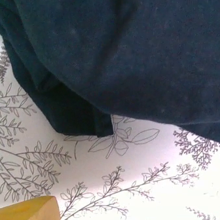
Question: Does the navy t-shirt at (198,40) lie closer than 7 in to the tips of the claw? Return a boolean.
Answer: true

